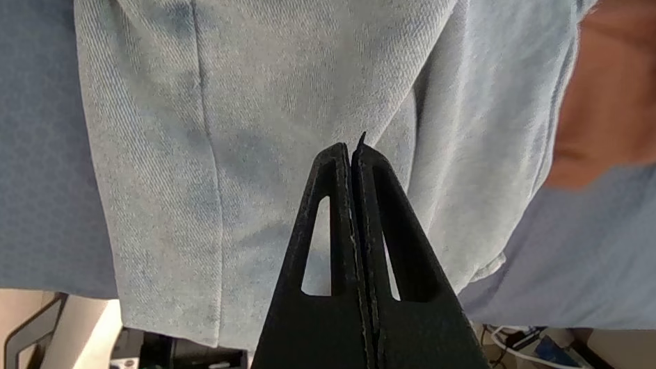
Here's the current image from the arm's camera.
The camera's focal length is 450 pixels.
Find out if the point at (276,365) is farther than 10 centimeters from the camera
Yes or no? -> no
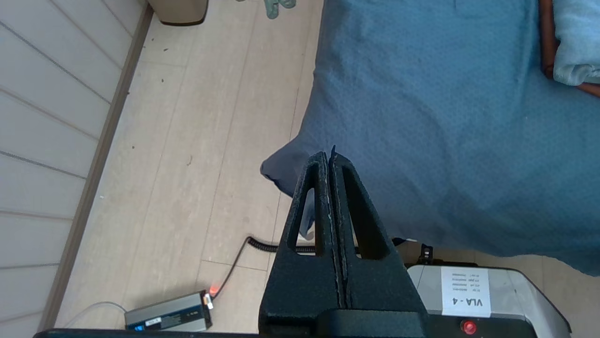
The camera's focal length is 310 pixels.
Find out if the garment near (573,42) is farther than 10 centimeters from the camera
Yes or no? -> yes
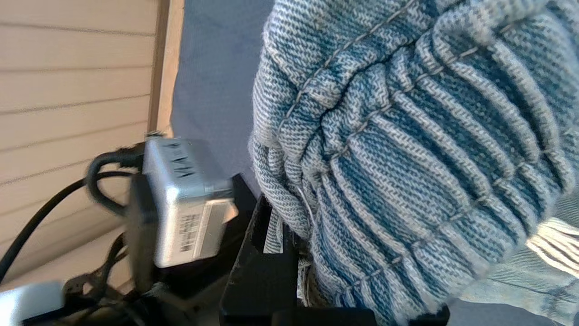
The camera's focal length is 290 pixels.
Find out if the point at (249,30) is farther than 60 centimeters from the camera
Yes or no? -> no
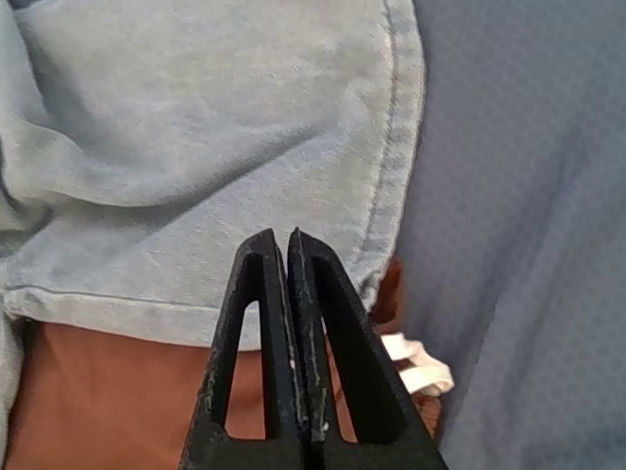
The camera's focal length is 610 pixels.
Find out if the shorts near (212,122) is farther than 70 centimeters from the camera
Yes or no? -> no
